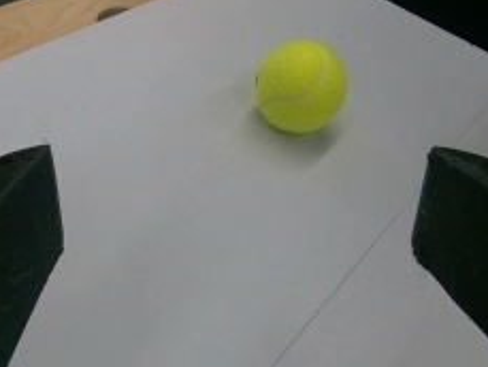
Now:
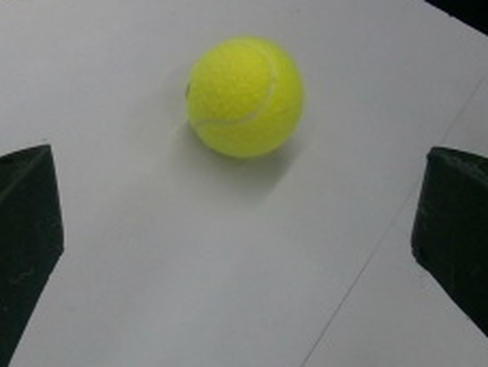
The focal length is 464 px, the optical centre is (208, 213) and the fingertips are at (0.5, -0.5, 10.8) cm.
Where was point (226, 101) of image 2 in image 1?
[288, 82]
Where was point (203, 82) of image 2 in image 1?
[270, 69]
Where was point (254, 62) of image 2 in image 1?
[310, 54]
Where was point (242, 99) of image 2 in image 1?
[300, 80]
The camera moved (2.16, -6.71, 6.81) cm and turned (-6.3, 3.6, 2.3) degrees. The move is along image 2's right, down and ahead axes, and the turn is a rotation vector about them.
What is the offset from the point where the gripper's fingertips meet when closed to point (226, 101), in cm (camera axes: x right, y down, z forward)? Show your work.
In image 1: (288, 82)
Lens distortion: small
Corrected for the turn = (288, 82) rotated by (6.3, -3.6, -2.3) degrees = (254, 24)
Shift in y = 24 − 101 = -77 px
Pixels from centre = 24 − 213 = -189 px
Depth = (focal length × move down − pixels from centre × move ahead) ÷ shift = (464 × (-6.71) − (-189) × 6.81) ÷ (-77) = (-3113.44 − (-1287.09)) ÷ (-77) = -1826.35 ÷ (-77) = 23.7 cm
Right of the camera = (x − centre x) × depth ÷ focal length = (226 − 208) × 23.7 ÷ 464 = 0.9 cm
Down from the camera = (y − centre y) × depth ÷ focal length = (101 − 213) × 23.7 ÷ 464 = -5.7 cm
Offset = (right, down, depth) − fingertips = (0.9, -5.7, 23.7) − (0.5, -0.5, 10.8) = (0.4, -5.2, 12.9) cm
Between the fingers? no
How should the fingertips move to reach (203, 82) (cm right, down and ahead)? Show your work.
In image 1: (270, 69)
Lens distortion: small
Corrected for the turn = (270, 69) rotated by (6.3, -3.6, -2.3) degrees = (235, 10)
Shift in y = 10 − 82 = -72 px
Pixels from centre = 10 − 213 = -203 px
Depth = (focal length × move down − pixels from centre × move ahead) ÷ shift = (464 × (-6.71) − (-203) × 6.81) ÷ (-72) = (-3113.44 − (-1382.43)) ÷ (-72) = -1731.01 ÷ (-72) = 24.0 cm
Right of the camera = (x − centre x) × depth ÷ focal length = (203 − 208) × 24.0 ÷ 464 = -0.3 cm
Down from the camera = (y − centre y) × depth ÷ focal length = (82 − 213) × 24.0 ÷ 464 = -6.8 cm
Offset = (right, down, depth) − fingertips = (-0.3, -6.8, 24.0) − (0.5, -0.5, 10.8) = (-0.8, -6.3, 13.2) cm
Between the fingers? no
